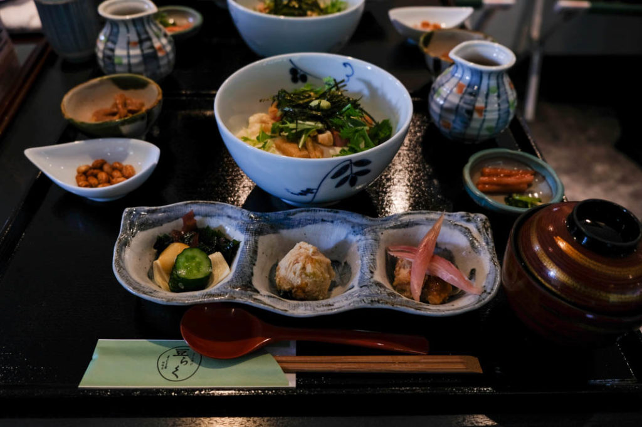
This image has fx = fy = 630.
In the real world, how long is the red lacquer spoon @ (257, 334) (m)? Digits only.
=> 0.172
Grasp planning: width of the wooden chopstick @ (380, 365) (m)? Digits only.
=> 0.009
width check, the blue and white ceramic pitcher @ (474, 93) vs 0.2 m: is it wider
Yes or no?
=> No.
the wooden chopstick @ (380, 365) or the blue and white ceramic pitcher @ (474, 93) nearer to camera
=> wooden chopstick
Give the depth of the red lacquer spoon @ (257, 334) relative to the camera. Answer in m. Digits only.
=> 0.437
